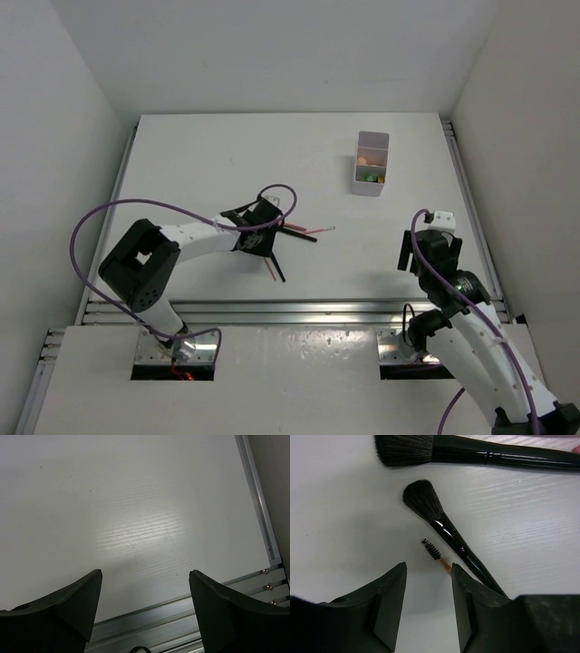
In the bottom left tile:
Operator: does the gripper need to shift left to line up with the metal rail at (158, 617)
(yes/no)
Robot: No.
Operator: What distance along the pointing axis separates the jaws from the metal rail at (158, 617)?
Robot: ~15 mm.
